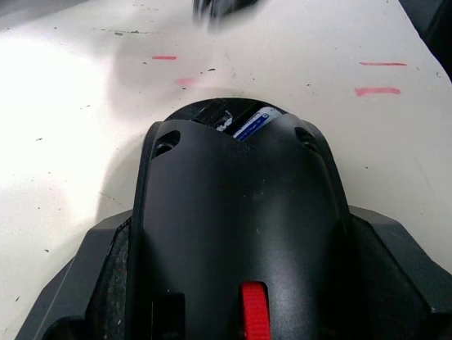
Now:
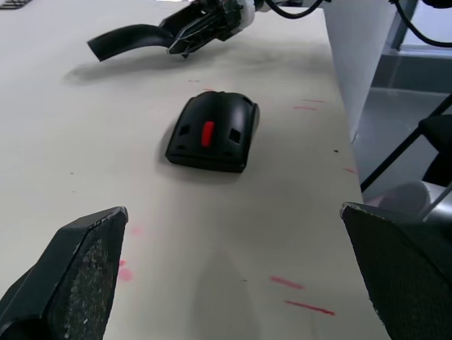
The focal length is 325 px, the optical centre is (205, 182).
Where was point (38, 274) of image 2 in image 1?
on the gripper
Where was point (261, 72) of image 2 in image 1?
out of view
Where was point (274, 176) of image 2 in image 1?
hidden
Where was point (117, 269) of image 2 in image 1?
on the gripper
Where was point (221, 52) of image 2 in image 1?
out of view
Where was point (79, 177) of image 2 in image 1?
out of view
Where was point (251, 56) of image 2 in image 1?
out of view
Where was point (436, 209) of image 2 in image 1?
out of view
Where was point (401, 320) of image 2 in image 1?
on the gripper
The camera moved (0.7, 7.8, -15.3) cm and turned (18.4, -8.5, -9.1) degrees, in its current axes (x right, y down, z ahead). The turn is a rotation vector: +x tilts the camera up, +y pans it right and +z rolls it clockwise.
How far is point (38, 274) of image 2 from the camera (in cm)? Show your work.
Same point in image 1: it moves with the camera, so can't triangulate
Estimated depth: about 6.2 cm
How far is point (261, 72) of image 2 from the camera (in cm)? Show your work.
Same point in image 1: out of view, so can't triangulate
Estimated depth: about 37.7 cm
